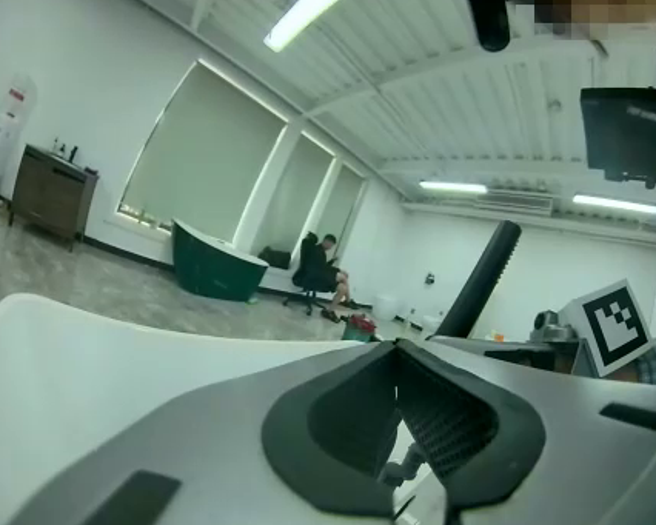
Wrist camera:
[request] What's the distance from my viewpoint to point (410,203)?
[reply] Its depth is about 192.0 inches.
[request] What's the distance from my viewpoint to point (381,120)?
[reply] Its depth is about 117.3 inches.
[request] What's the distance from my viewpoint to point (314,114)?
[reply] Its depth is about 124.3 inches.
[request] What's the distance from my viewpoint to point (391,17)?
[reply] Its depth is about 51.2 inches.
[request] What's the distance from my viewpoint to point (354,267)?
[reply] Its depth is about 190.1 inches.
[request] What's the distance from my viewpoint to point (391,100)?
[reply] Its depth is about 95.8 inches.
